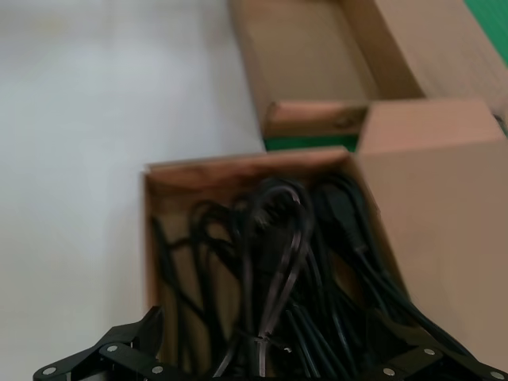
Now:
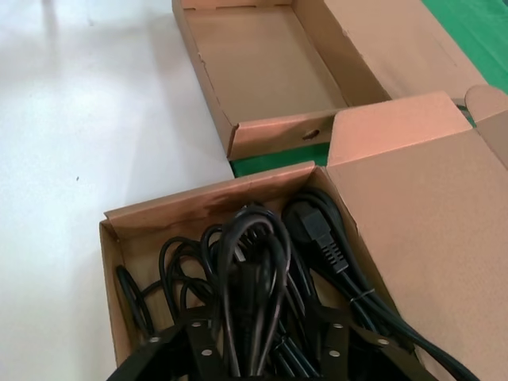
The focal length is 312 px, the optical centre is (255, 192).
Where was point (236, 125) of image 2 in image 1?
[273, 101]
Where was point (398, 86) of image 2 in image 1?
[435, 88]
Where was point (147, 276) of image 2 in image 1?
[176, 232]
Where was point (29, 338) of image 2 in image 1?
[65, 270]
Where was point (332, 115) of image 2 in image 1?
[365, 106]
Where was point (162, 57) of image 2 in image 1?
[209, 32]
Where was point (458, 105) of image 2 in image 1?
[494, 114]
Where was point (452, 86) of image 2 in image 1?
[489, 95]
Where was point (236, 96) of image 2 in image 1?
[275, 78]
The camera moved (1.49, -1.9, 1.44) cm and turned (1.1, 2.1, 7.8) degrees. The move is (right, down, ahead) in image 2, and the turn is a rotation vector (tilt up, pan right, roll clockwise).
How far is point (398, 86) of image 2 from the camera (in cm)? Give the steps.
Match in image 1: (435, 88)
Lens distortion: small
Without the rotation = (435, 88) rotated by (-1.1, -2.1, -7.8) degrees = (404, 74)
Disparity in y = 74 - 86 = -12 px
Pixels from centre = 74 - 192 = -118 px
Depth = (focal length × move down - pixels from centre × move ahead) / disparity = (312 × (-1.9) - (-118) × 1.44) / (-12) = (-592.8 - (-169.92)) / (-12) = -422.88 / (-12) = 35.2 cm
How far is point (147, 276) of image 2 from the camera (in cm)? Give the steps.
Match in image 1: (176, 232)
Lens distortion: small
Without the rotation = (176, 232) rotated by (-1.1, -2.1, -7.8) degrees = (170, 250)
Disparity in y = 250 - 276 = -26 px
Pixels from centre = 250 - 192 = 58 px
Depth = (focal length × move down - pixels from centre × move ahead) / disparity = (312 × (-1.9) - 58 × 1.44) / (-26) = (-592.8 - 83.52) / (-26) = -676.32 / (-26) = 26.0 cm
